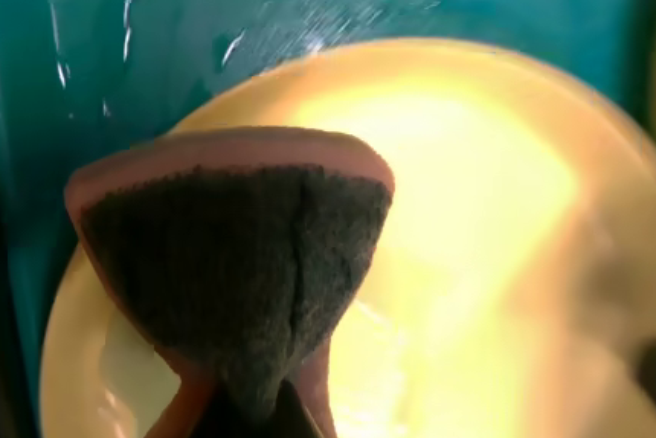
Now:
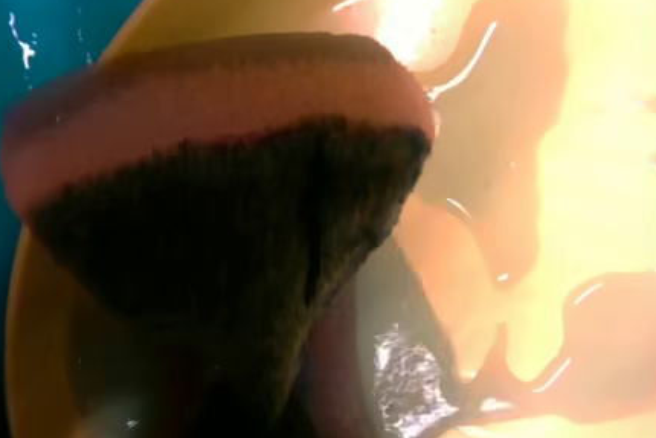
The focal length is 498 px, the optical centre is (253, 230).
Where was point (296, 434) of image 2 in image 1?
on the gripper
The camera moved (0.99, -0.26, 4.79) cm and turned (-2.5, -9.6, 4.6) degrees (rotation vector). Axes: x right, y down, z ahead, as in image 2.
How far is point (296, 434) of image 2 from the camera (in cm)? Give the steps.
In image 1: it moves with the camera, so can't triangulate
Depth ≈ 7.1 cm
